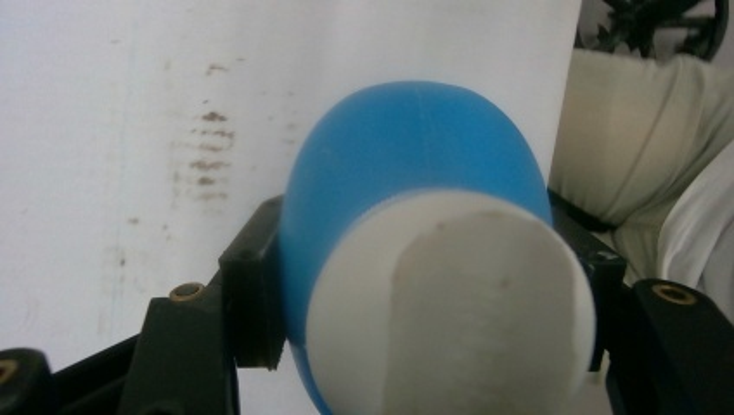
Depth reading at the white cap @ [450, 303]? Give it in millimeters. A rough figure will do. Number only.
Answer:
60
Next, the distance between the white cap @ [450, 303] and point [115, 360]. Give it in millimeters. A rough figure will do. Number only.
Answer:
61
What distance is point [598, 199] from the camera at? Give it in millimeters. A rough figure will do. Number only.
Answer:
413
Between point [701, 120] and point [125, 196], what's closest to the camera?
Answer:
point [125, 196]
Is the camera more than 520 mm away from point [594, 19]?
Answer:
yes
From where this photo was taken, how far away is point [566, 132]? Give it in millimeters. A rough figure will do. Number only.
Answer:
377
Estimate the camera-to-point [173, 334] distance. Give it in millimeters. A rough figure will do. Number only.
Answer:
62
